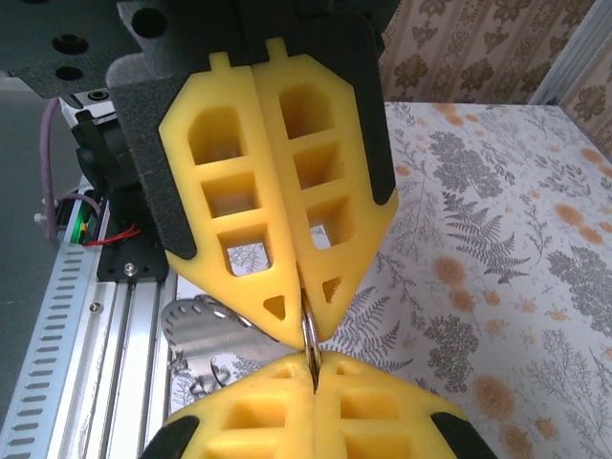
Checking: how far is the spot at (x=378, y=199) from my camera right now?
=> about 0.083 m
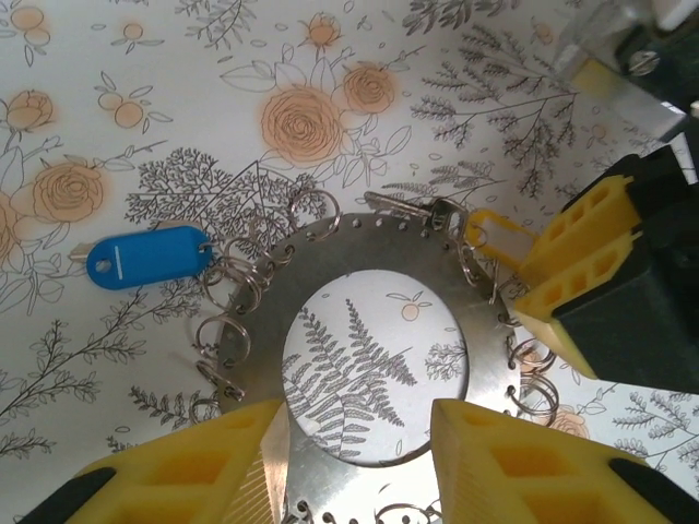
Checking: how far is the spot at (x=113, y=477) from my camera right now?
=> about 0.062 m
